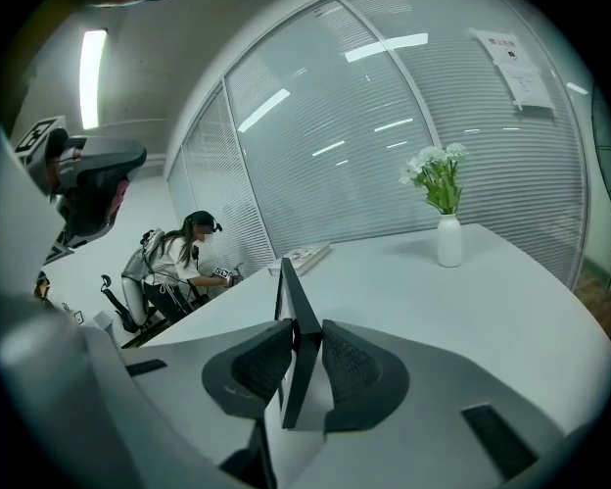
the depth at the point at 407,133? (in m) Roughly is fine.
Approximately 0.47 metres.

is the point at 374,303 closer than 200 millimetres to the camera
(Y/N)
N.

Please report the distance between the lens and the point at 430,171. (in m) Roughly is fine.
About 0.24 metres.

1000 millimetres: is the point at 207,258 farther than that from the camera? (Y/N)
Y.

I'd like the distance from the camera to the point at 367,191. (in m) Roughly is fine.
Close to 0.65 metres.

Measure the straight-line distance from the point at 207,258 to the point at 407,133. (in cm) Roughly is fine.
~237 centimetres

